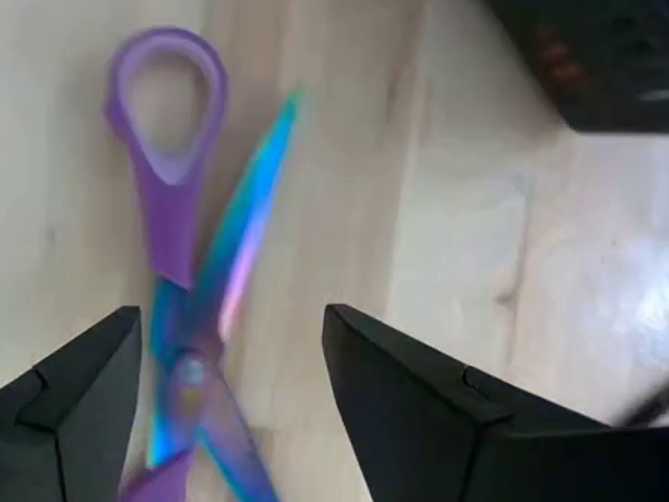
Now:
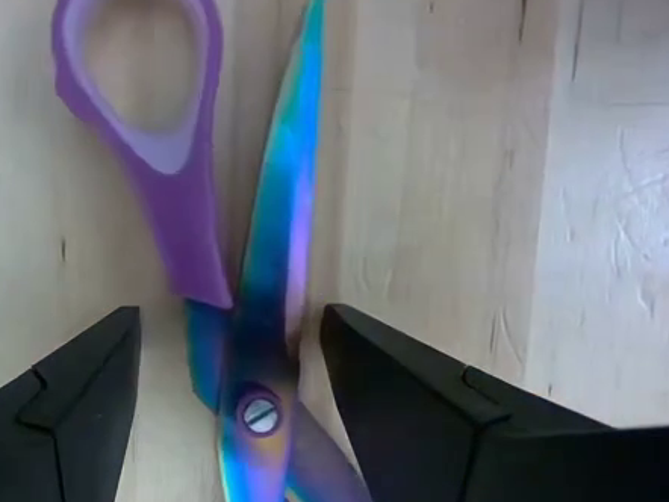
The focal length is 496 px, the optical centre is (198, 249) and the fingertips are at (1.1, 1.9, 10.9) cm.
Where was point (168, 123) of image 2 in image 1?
[176, 151]
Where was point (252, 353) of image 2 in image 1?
[193, 326]
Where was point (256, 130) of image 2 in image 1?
[225, 172]
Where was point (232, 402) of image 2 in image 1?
[171, 362]
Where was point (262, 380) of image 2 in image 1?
[198, 345]
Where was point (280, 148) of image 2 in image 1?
[251, 184]
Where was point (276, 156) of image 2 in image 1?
[246, 189]
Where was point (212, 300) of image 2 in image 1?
[179, 281]
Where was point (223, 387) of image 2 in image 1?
[167, 349]
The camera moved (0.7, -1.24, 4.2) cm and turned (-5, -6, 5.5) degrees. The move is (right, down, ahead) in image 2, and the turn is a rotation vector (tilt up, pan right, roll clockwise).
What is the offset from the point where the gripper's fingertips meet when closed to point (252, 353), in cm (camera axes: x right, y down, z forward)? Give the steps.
Same point in image 1: (193, 326)
Lens distortion: small
With the camera's turn undone = (193, 326) rotated by (5, 6, -5.5) degrees = (250, 280)
Shift in y = 280 - 353 = -73 px
Pixels from centre = 280 - 249 = 31 px
Depth = (focal length * move down - pixels from centre * move ahead) / shift = (496 * (-1.24) - 31 * 4.2) / (-73) = (-615.04 - 130.2) / (-73) = -745.24 / (-73) = 10.2 cm
Right of the camera = (x - centre x) * depth / focal length = (252 - 198) * 10.2 / 496 = 1.1 cm
Down from the camera = (y - centre y) * depth / focal length = (353 - 249) * 10.2 / 496 = 2.1 cm
From the fingertips = (right, down, depth) - fingertips = (1.1, 2.1, 10.2) - (1.1, 1.9, 10.9) = (0.0, 0.2, -0.7) cm
Between the fingers? yes
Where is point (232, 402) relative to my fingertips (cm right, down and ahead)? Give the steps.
Same point in image 1: (171, 362)
Lens distortion: small
With the camera's turn undone = (171, 362) rotated by (5, 6, -5.5) degrees = (232, 317)
Shift in y = 317 - 402 = -85 px
Pixels from centre = 317 - 249 = 68 px
Depth = (focal length * move down - pixels from centre * move ahead) / shift = (496 * (-1.24) - 68 * 4.2) / (-85) = (-615.04 - 285.6) / (-85) = -900.64 / (-85) = 10.6 cm
Right of the camera = (x - centre x) * depth / focal length = (232 - 198) * 10.6 / 496 = 0.7 cm
Down from the camera = (y - centre y) * depth / focal length = (402 - 249) * 10.6 / 496 = 3.3 cm
From the fingertips = (right, down, depth) - fingertips = (0.7, 3.3, 10.6) - (1.1, 1.9, 10.9) = (-0.4, 1.4, -0.3) cm
Between the fingers? maybe
